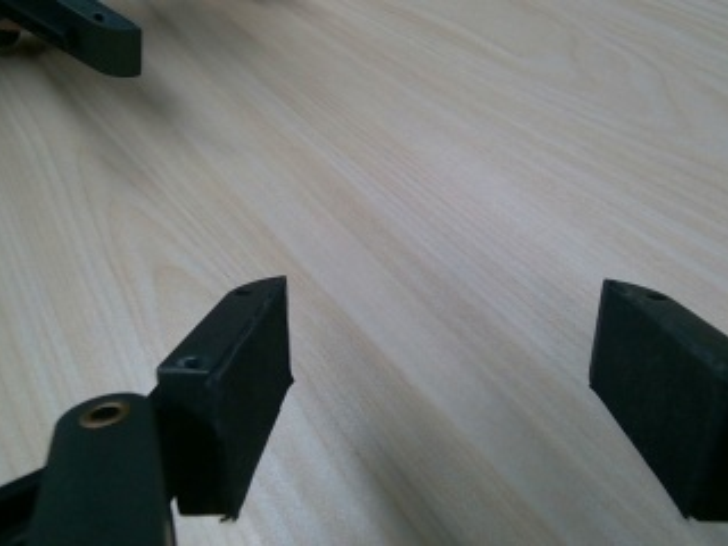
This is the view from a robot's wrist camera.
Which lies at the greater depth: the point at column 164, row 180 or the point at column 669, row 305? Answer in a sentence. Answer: Between the point at column 164, row 180 and the point at column 669, row 305, the object deeper in the scene is the point at column 164, row 180.
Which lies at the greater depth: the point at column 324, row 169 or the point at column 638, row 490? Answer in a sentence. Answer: Between the point at column 324, row 169 and the point at column 638, row 490, the object deeper in the scene is the point at column 324, row 169.
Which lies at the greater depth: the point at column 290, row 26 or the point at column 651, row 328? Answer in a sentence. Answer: Between the point at column 290, row 26 and the point at column 651, row 328, the object deeper in the scene is the point at column 290, row 26.
